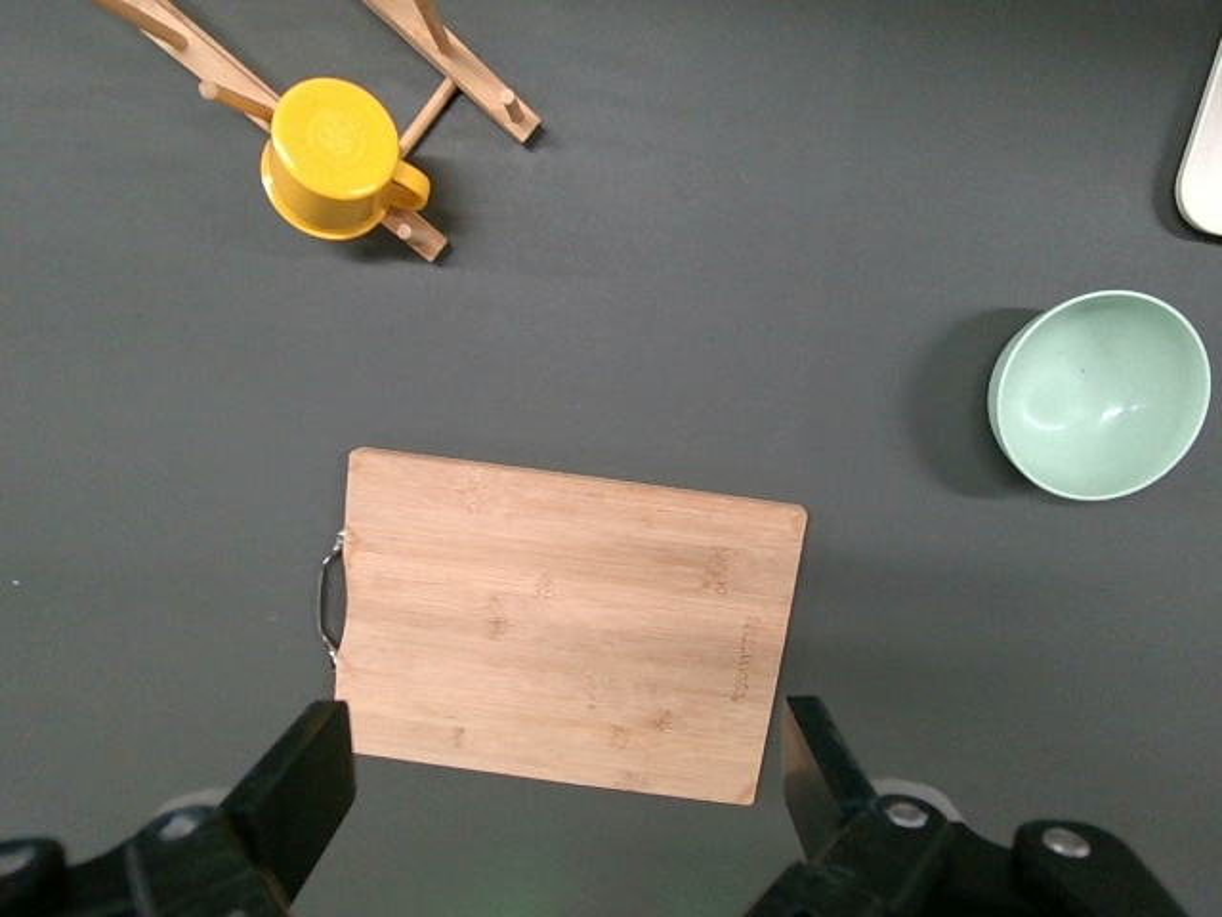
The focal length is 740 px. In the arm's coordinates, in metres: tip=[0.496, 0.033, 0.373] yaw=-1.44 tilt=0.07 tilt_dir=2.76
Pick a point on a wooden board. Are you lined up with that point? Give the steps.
Wooden board: pixel (548, 625)
Where the gripper would land: (621, 472)
Gap right in the image ~ -0.056 m
Gap up in the image ~ -0.114 m
Image right, in the arm's axes = (cos(yaw), sin(yaw)) = (cos(-1.44), sin(-1.44)) = (0.130, -0.991)
Image up, in the arm's axes = (-sin(yaw), cos(yaw)) = (0.991, 0.130)
Move = gap right * image right + gap up * image up = -0.056 * (0.130, -0.991) + (-0.114) * (0.991, 0.130) = (-0.120, 0.041) m
Target = tip + move = (0.496, 0.033) + (-0.120, 0.041) = (0.376, 0.074) m
Distance to move = sqrt((-0.120)**2 + 0.041**2) = 0.127 m
Lined up (within 0.02 m)? 0.127 >= 0.02, so no
